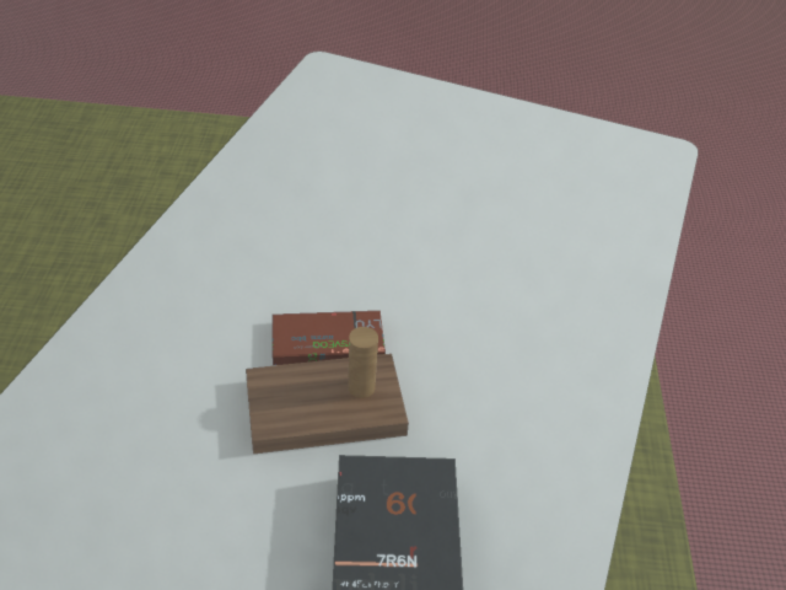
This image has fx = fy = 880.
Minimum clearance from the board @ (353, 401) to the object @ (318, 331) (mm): 4 mm
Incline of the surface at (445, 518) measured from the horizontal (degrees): 0 deg
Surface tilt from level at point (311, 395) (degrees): 0 deg
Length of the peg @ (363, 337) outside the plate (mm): 42 mm
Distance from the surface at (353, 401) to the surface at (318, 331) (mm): 60 mm
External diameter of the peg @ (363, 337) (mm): 16 mm
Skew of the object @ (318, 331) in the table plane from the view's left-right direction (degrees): 6 deg
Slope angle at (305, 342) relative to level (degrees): 0 deg
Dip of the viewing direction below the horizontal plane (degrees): 45 deg
